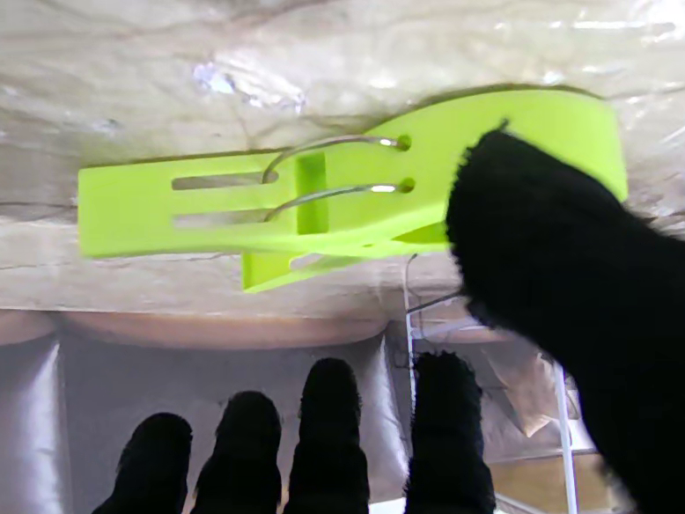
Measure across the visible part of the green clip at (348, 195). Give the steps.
Actual span ≈ 15.5 cm
Endpoints: (81, 247), (619, 144)
Span in pixels = √((619 − 81)² + (247 − 144)²) = 548 px
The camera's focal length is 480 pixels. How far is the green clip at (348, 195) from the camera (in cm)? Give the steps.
Distance from the camera = focal length × actual span / span in pixels = 480 × 15.5 / 548 = 13.6 cm
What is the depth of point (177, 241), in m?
0.146
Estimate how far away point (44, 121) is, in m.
0.125
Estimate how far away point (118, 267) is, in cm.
29.0
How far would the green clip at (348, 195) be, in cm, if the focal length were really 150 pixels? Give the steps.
Distance from the camera = focal length × actual span / span in pixels = 150 × 15.5 / 548 = 4.2 cm
